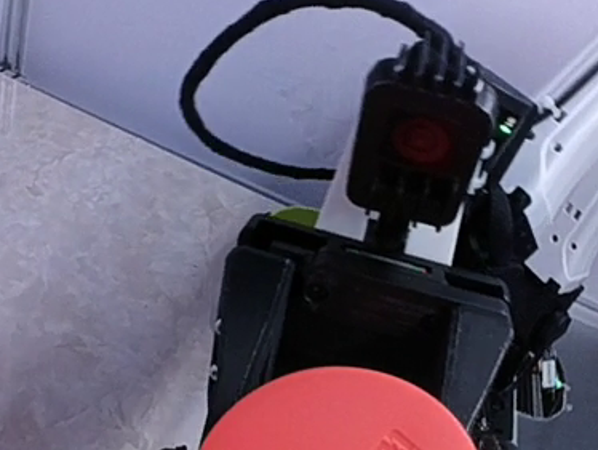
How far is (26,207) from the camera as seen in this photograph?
1.794 ft

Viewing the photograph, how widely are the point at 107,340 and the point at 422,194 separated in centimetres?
37.6

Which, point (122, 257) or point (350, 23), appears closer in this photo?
point (122, 257)

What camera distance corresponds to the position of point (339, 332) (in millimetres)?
188

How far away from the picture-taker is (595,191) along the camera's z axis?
1.266ft

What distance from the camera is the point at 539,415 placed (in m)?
0.53

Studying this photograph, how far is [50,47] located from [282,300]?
0.78 metres

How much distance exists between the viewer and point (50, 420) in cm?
38.1

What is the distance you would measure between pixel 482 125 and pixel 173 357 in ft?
1.28

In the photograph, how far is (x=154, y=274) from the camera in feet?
1.76

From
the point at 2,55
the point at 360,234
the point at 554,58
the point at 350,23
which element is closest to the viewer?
the point at 360,234

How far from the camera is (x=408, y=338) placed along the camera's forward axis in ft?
0.60

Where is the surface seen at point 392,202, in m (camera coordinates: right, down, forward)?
(0.027, -0.006, 0.161)

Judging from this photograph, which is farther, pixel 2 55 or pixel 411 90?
pixel 2 55

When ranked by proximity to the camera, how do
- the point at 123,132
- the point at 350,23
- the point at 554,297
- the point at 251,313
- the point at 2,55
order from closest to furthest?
the point at 251,313, the point at 554,297, the point at 350,23, the point at 123,132, the point at 2,55

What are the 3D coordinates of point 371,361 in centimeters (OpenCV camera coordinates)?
(2.5, 4.7, 19.0)

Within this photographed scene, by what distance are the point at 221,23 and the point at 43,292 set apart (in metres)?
0.40

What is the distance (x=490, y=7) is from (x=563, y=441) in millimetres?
479

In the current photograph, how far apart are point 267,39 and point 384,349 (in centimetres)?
56.9

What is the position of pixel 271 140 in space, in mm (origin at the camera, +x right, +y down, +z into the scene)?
(-38, -113, 753)

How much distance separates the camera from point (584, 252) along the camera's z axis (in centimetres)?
41.7

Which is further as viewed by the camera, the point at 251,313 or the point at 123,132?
the point at 123,132

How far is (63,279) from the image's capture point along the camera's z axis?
0.49 meters
